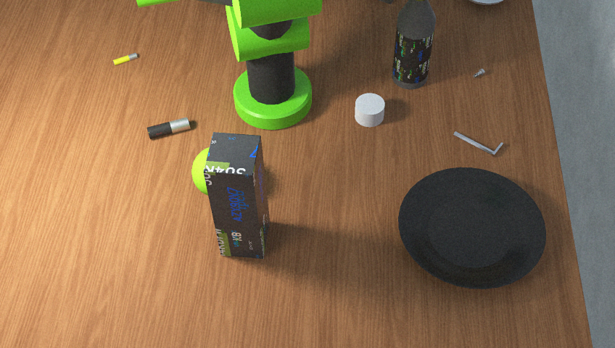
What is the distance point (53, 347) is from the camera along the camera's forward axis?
1.05m

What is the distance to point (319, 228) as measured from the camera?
1.16 metres

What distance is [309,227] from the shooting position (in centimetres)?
116.5

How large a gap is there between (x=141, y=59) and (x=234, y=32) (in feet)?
1.06

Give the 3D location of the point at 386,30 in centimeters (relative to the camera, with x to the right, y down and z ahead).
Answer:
(14.9, -27.3, 143.6)

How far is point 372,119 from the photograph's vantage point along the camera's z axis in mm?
1273

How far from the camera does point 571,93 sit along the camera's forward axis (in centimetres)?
175.2

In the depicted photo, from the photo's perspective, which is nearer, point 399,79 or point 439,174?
point 439,174

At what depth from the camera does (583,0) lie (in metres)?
1.69

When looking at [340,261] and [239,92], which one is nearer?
[340,261]

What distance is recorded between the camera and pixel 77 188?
4.000 feet

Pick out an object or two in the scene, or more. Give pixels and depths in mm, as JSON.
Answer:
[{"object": "cylinder", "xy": [369, 109], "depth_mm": 1269}]

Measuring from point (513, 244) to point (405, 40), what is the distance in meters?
0.38

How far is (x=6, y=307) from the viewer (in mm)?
1090

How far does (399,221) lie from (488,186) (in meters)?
0.16

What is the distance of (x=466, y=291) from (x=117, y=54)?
773mm

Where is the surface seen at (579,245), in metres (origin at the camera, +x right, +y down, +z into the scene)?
(0.590, 0.155, 1.640)

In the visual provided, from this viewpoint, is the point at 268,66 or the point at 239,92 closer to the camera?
the point at 268,66
